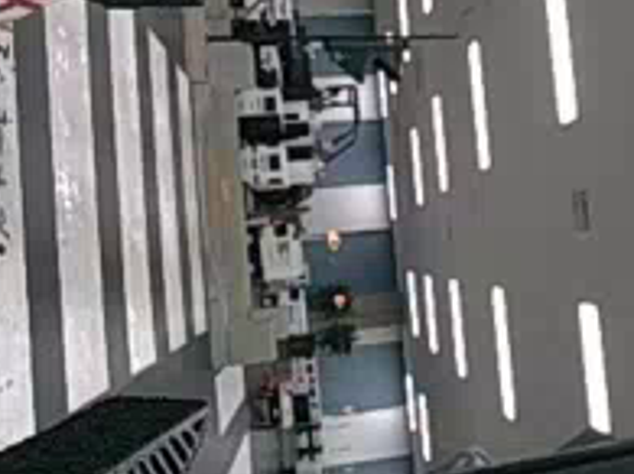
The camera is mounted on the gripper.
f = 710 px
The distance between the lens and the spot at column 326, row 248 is 1169 cm.
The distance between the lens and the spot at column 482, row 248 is 729 cm.
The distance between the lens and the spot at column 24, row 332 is 283 cm.
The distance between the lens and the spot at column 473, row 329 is 808 cm.
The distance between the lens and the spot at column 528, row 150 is 536 cm.
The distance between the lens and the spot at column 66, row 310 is 326 cm.
